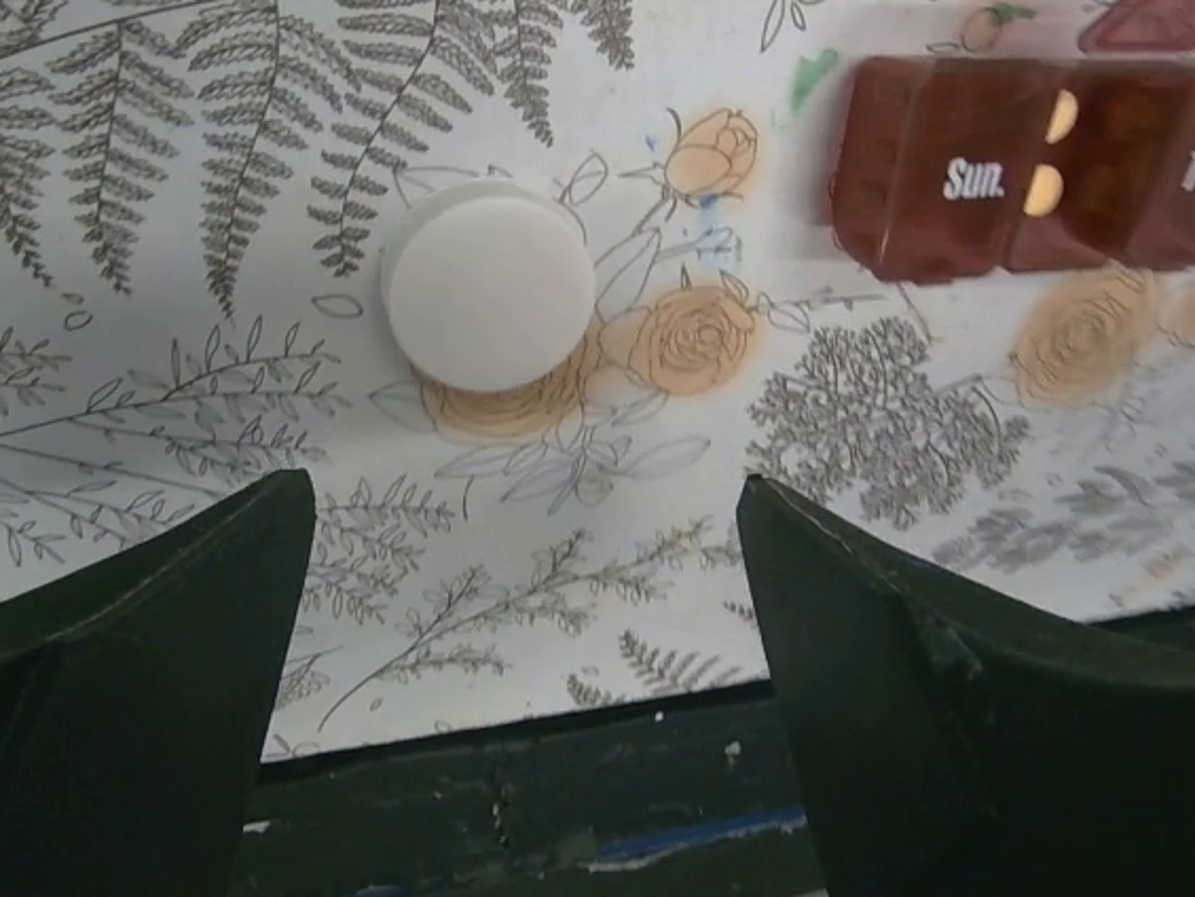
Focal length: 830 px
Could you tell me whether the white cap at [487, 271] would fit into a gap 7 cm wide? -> Yep
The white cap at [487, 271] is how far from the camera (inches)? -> I'd say 6 in.
